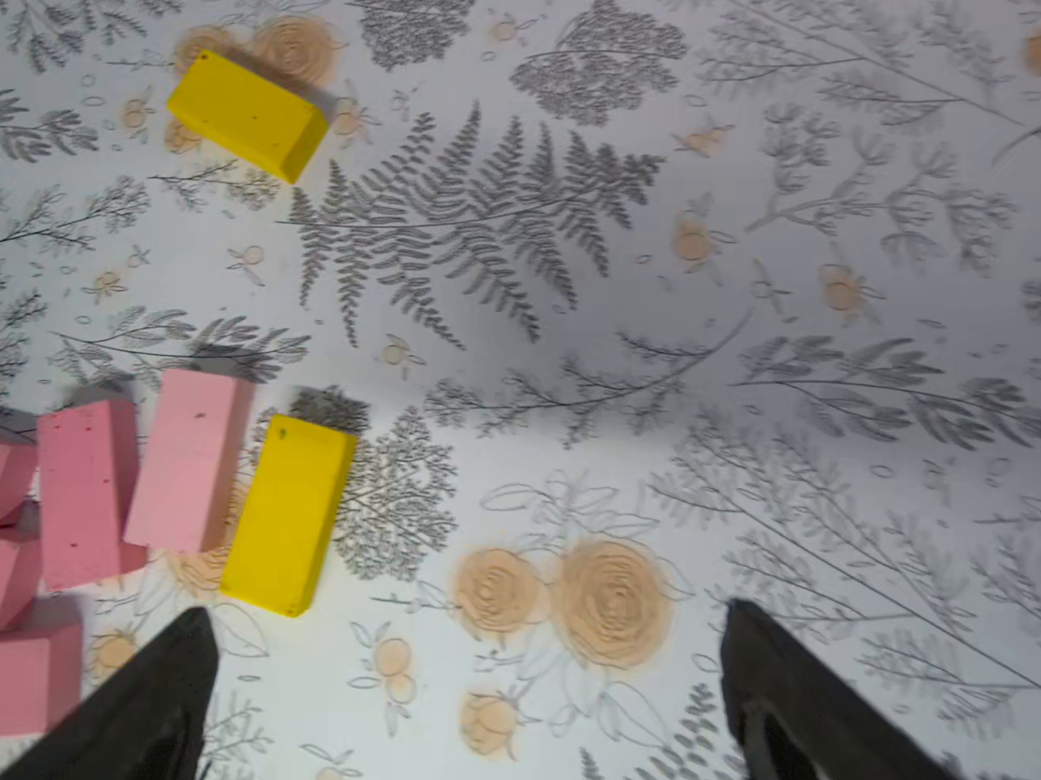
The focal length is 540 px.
How much length does the small yellow block at 230,103 have? Reply in plain English.

Approximately 6.4 cm.

Estimate how far from the lens the small yellow block at 230,103 is. Reply in plain English.

Looks like 22.7 cm.

is the small yellow block at 230,103 thinner than 8 cm across
Answer yes or no.

yes

